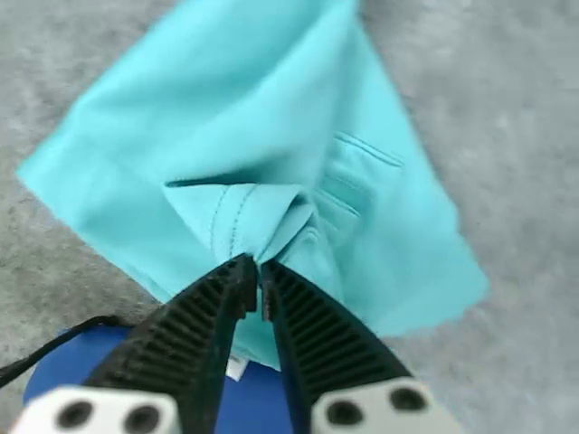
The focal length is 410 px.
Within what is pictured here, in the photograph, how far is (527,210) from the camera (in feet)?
0.629

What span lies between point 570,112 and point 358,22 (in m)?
0.096

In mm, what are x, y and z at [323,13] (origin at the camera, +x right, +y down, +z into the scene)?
(13, -68, 142)

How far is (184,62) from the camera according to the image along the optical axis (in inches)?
5.76

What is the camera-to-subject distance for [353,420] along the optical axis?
0.248 ft

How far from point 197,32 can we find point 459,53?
0.099 meters

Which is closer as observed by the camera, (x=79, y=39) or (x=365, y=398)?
(x=365, y=398)

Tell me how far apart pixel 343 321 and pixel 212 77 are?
0.326 ft

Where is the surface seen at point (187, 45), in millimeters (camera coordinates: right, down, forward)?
(-34, -58, 144)

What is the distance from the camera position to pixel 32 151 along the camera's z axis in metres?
0.187

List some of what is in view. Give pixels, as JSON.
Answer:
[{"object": "turquoise cloth shirt", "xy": [272, 118]}]

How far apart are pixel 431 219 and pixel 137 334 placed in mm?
122

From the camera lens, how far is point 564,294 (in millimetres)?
213

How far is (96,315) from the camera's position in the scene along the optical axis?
0.750 ft

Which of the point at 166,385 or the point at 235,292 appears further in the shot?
the point at 235,292

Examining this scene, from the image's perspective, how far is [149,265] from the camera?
0.569ft

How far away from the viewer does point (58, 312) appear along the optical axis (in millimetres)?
229

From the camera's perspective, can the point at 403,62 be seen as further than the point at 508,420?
No
